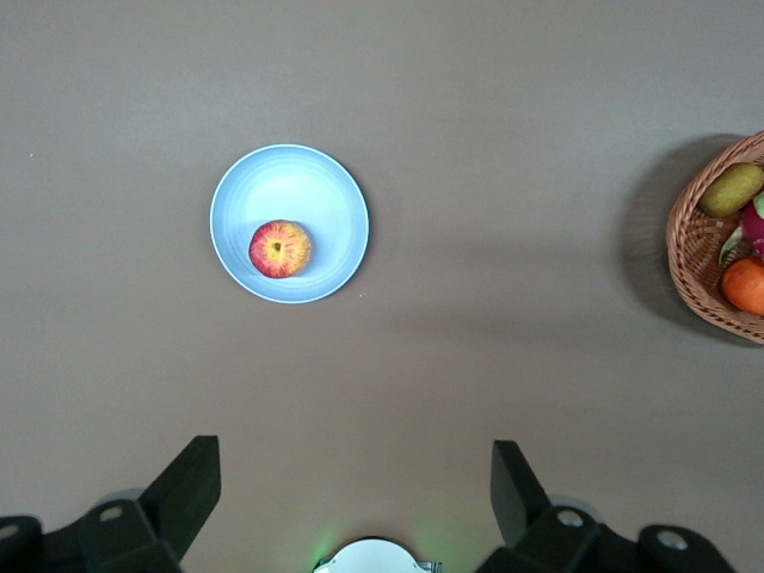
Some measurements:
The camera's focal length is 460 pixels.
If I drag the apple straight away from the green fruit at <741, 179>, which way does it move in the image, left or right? left
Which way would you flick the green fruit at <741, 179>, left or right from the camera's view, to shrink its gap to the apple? left
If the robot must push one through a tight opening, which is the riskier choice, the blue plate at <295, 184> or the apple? the blue plate
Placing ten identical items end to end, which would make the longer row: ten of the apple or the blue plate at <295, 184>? the blue plate
